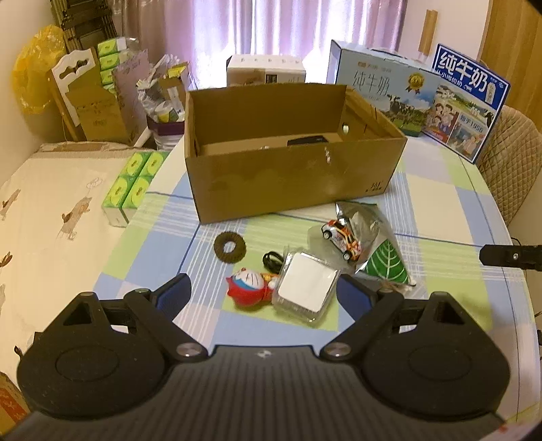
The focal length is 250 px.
camera-to-cardboard box at [291, 176] distance: 13.3 inches
camera-to-pixel [253, 111] distance: 18.3 inches
camera-to-pixel [332, 312] distance: 11.4 inches
